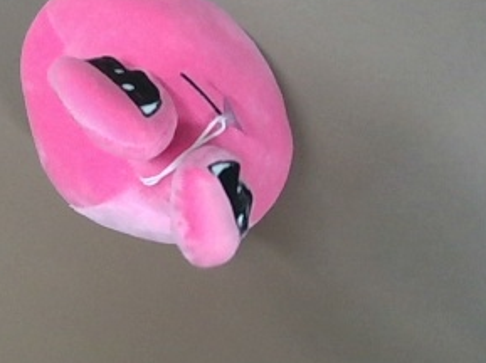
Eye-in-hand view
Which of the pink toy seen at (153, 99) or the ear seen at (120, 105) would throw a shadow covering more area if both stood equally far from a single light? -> the pink toy
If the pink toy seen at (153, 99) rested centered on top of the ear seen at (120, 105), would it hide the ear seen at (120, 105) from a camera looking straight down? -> yes
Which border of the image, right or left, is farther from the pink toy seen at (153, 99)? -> right
